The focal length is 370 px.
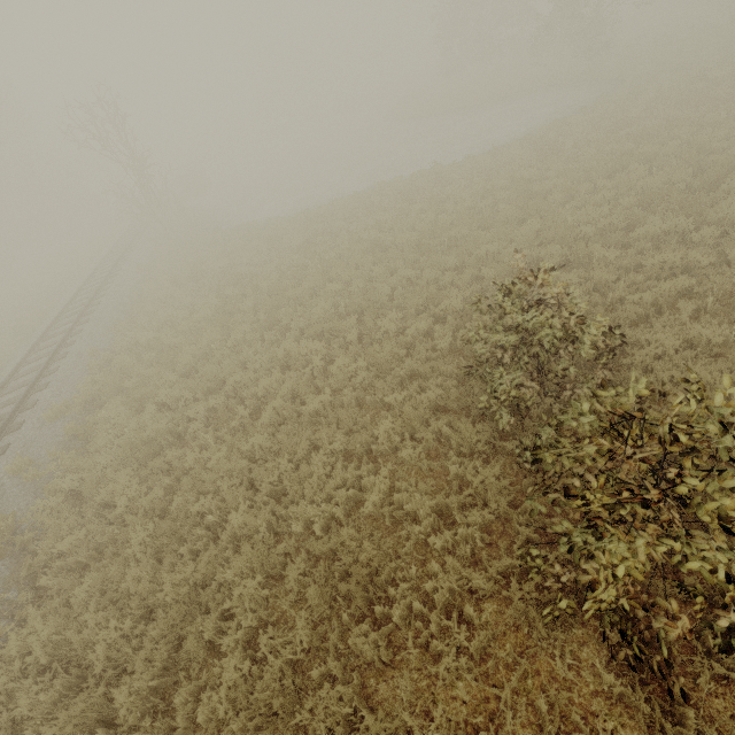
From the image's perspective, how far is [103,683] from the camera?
5047mm

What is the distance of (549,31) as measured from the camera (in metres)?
23.9

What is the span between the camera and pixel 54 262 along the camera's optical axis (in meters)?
32.8

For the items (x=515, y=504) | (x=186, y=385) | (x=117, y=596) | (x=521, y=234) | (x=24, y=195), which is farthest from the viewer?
(x=24, y=195)

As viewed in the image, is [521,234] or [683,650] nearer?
[683,650]

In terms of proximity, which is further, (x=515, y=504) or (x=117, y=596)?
(x=117, y=596)

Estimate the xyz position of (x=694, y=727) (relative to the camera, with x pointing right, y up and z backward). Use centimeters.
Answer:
(283, -312, -319)

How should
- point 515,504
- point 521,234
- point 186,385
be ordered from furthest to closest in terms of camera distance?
point 521,234, point 186,385, point 515,504

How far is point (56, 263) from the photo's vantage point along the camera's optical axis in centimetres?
3161

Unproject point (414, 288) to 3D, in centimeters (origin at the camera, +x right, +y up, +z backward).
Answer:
(139, 234, -1095)

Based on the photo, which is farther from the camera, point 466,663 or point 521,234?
point 521,234

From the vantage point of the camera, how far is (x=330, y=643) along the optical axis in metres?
4.51

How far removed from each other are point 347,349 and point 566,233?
6541 millimetres

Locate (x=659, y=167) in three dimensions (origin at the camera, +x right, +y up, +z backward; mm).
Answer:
(8730, 5986, -10977)

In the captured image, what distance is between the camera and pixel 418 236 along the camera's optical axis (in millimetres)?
13156

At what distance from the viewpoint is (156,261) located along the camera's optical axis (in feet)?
69.3

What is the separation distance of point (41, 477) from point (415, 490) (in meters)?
9.04

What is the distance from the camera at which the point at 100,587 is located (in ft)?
20.3

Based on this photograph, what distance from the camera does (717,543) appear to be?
113 inches

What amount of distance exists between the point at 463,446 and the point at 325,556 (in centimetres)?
282
